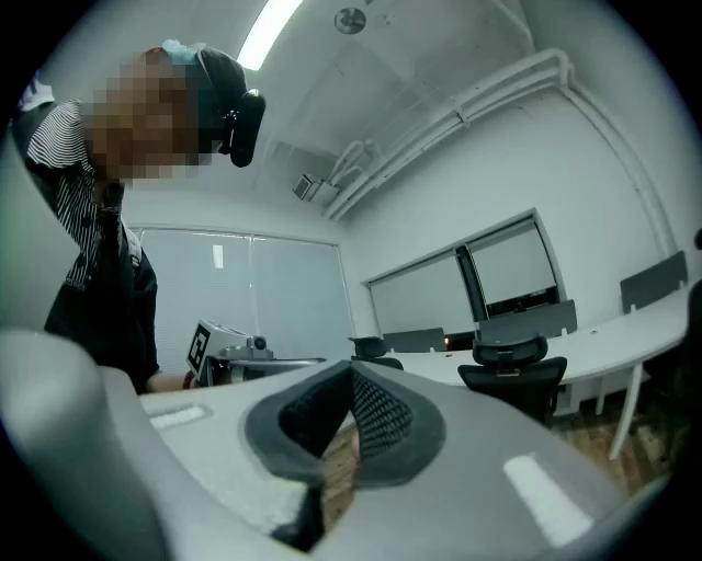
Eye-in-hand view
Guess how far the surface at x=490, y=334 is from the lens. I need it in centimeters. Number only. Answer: 112.9
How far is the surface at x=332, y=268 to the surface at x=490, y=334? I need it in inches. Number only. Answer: 75.5
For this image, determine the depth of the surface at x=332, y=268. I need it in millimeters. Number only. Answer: 2230
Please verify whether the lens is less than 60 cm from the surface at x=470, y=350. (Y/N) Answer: N.
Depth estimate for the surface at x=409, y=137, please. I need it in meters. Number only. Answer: 1.313
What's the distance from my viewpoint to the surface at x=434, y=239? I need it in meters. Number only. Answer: 1.609
